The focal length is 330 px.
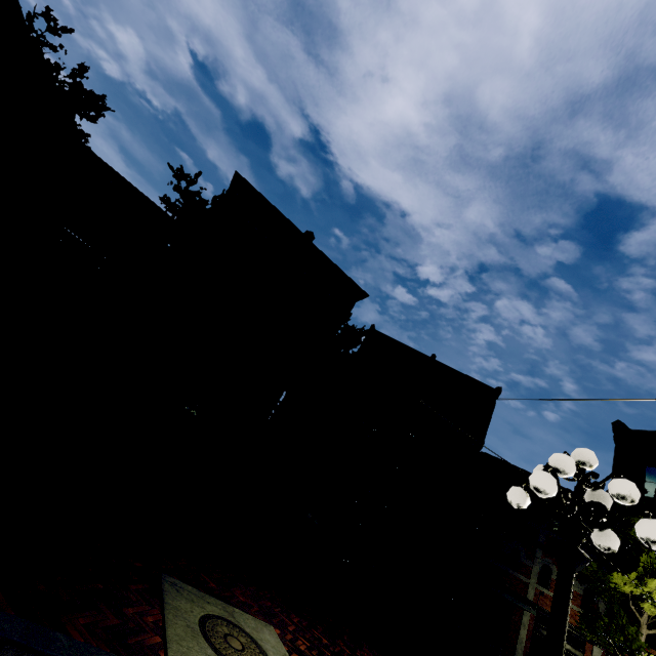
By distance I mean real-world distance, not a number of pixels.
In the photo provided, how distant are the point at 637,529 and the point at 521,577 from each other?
66.7 feet

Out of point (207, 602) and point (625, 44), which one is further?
point (625, 44)

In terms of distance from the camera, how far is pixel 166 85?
7962cm

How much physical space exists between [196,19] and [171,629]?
11052 centimetres

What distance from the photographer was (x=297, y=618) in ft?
20.7

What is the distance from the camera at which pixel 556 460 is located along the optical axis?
3.51 meters

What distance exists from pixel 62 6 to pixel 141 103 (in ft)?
66.2

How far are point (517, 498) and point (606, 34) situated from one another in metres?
124

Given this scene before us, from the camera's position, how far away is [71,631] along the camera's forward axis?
2766 mm

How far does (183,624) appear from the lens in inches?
150

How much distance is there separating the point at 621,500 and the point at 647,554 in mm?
17140

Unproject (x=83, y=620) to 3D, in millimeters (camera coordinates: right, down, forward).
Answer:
(-2211, 2647, 2967)

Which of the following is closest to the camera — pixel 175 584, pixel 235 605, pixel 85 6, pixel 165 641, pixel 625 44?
pixel 165 641

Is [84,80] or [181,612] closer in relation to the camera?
[181,612]

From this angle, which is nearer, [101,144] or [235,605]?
[235,605]

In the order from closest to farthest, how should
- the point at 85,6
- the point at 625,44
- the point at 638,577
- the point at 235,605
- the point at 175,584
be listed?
the point at 175,584 → the point at 235,605 → the point at 638,577 → the point at 85,6 → the point at 625,44

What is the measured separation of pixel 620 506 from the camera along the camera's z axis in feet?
50.2

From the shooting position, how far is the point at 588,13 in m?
79.2

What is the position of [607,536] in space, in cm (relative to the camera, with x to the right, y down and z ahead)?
(307, 229, 360)

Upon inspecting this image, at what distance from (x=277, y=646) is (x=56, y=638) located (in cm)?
347

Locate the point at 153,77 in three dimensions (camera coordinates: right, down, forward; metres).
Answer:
(-41.73, -59.84, 78.31)

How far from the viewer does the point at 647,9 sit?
76.3m

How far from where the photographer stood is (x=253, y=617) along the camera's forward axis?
16.8 ft
